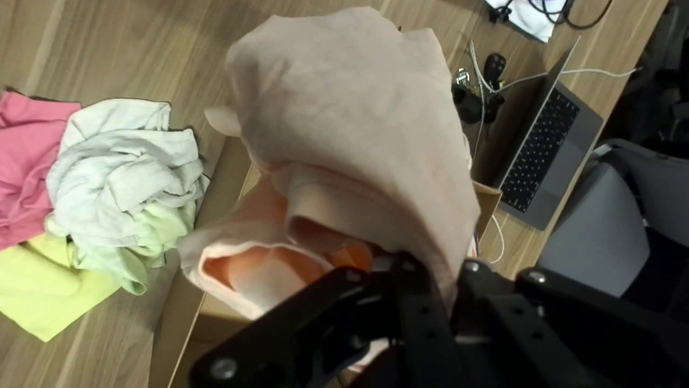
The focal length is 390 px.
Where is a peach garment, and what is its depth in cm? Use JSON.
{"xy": [379, 92], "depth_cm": 15.3}
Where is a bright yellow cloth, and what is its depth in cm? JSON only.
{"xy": [51, 291], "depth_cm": 59.0}
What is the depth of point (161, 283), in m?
0.690
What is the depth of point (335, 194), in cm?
14.2
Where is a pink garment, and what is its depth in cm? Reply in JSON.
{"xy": [32, 117], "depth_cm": 55.6}
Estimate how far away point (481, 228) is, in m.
0.595
